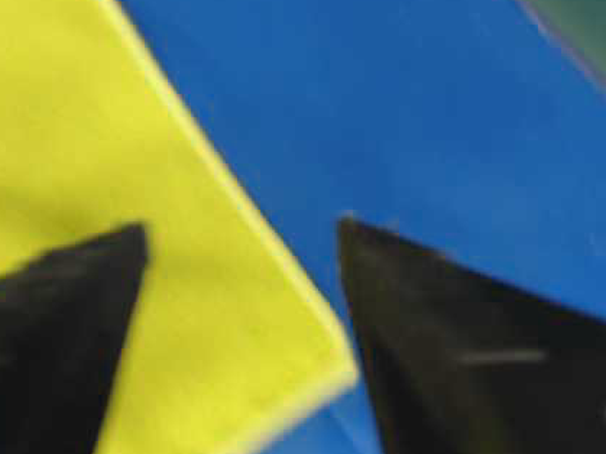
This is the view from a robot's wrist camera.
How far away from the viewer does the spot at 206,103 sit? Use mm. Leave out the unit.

342

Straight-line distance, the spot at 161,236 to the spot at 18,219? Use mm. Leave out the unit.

49

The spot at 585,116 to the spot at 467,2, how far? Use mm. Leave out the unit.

64

